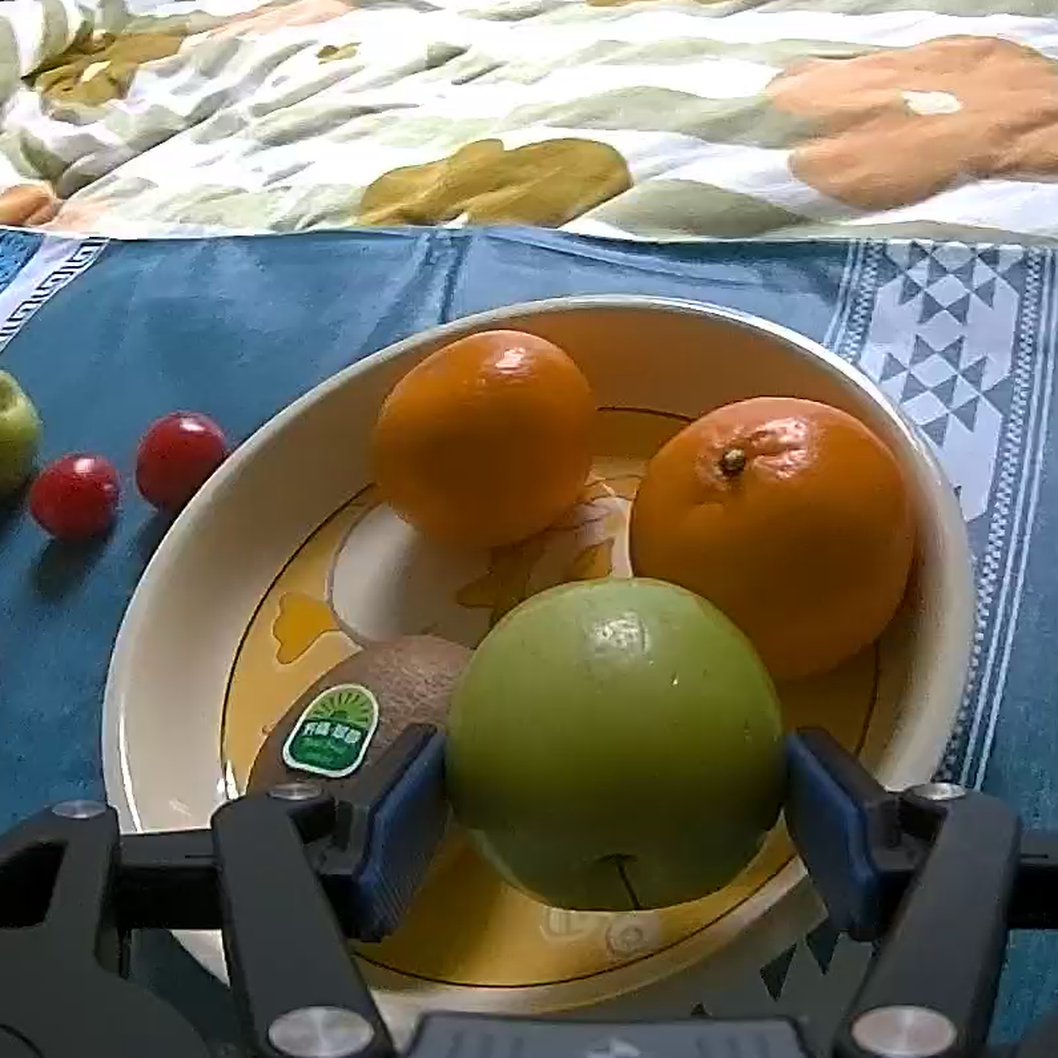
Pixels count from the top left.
Operator: I need the width of the green apple at (612,728). A rough figure will do. Tell me briefly.
Robot: 5 cm, roughly.
Operator: Which is at a greater distance from the camera, the green apple at (612,728) or the flowered quilt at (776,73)? Answer in a sentence.
Robot: It would be the flowered quilt.
